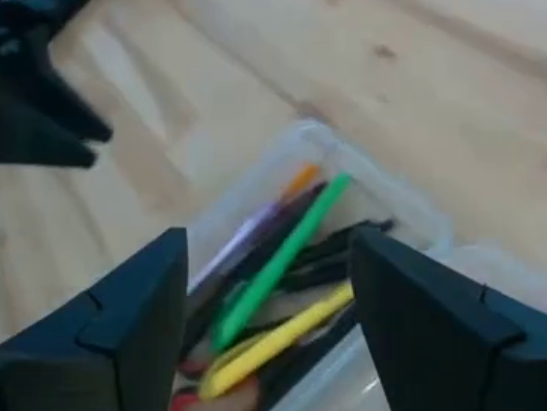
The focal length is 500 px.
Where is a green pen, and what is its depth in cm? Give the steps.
Location: (237, 317)
Edge pixels: (213, 347), (346, 174)
Size in pixels = sqrt((346 - 213)^2 + (347 - 174)^2) = 218 px
Actual size: about 13.6 cm
Depth = focal length * actual size / size in pixels = 500 * 13.6 / 218 = 31.2 cm
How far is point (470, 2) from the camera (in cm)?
33.9
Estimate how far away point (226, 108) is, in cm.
41.0
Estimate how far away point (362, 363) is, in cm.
27.3
